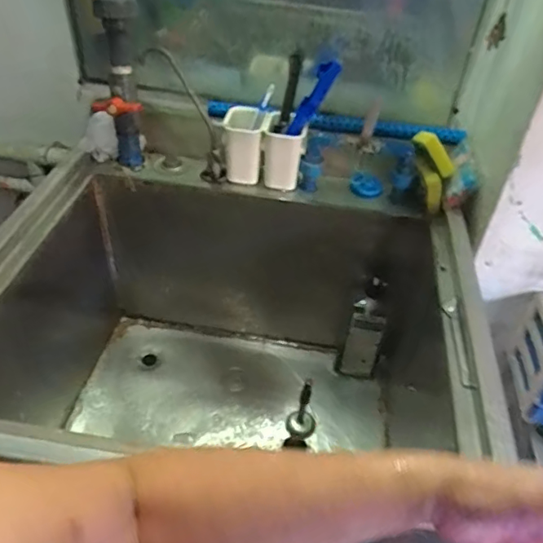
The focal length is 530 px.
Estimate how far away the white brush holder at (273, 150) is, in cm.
98.8
